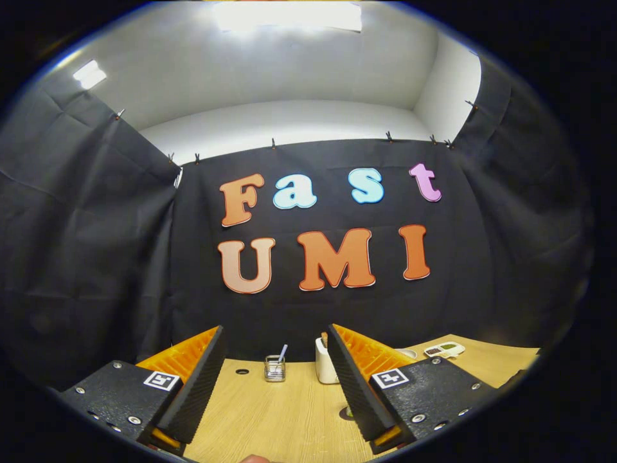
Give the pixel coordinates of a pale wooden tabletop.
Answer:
[272, 418]

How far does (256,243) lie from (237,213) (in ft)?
0.750

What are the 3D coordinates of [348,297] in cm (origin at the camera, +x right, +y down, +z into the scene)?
(18.0, 32.0, 85.5)

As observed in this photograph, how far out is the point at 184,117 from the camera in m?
1.933

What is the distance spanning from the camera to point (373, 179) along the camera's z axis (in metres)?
1.107

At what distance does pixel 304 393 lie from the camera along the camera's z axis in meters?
0.421

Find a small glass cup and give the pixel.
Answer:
(274,368)

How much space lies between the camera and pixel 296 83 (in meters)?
1.808

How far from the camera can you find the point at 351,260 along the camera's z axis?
0.914 metres

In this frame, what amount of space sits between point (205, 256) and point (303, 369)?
74.5cm

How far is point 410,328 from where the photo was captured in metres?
0.794

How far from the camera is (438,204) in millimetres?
1048

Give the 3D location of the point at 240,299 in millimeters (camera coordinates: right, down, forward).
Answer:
(-302, 352, 867)

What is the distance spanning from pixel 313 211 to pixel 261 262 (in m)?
0.377

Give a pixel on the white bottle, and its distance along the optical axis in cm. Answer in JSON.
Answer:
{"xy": [324, 363], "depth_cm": 48.7}

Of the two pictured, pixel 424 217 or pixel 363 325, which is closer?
pixel 363 325

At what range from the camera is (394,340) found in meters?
0.775

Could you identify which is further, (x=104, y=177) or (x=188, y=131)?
(x=188, y=131)

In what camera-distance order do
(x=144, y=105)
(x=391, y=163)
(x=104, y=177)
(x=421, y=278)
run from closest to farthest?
(x=104, y=177) < (x=421, y=278) < (x=391, y=163) < (x=144, y=105)

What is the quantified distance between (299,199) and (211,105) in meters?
2.035
